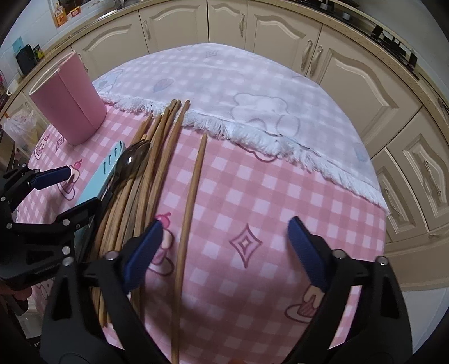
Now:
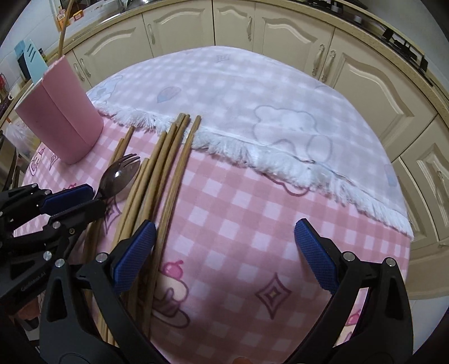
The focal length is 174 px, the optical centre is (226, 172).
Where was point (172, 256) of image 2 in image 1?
[163, 209]
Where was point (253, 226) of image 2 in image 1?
[228, 183]
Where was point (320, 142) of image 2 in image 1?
[288, 120]
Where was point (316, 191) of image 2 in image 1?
[283, 158]
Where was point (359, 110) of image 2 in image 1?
[345, 102]
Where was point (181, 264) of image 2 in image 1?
[169, 215]
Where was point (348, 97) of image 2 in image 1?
[335, 90]
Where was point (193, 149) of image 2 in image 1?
[182, 127]
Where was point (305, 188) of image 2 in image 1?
[273, 156]
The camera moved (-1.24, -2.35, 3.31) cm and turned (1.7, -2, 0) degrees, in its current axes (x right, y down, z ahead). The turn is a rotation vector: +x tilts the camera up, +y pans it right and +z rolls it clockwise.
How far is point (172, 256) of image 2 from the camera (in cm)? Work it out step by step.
Match in image 1: (163, 209)
Lens distortion: too large to triangulate
Estimated depth ≈ 10.9 cm
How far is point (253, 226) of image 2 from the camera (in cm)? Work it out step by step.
Match in image 1: (228, 183)
Lens distortion: small
With the camera's turn undone = (228, 183) rotated by (-1.7, 2, 0) degrees = (234, 188)
Parallax in y = 188 - 226 = -38 px
Pixels from centre = 188 - 172 = 16 px
Depth = (focal length × move down - pixels from centre × move ahead) / parallax = (174 × (-2.35) - 16 × 3.31) / (-38) = (-408.9 - 52.96) / (-38) = -461.86 / (-38) = 12.2 cm
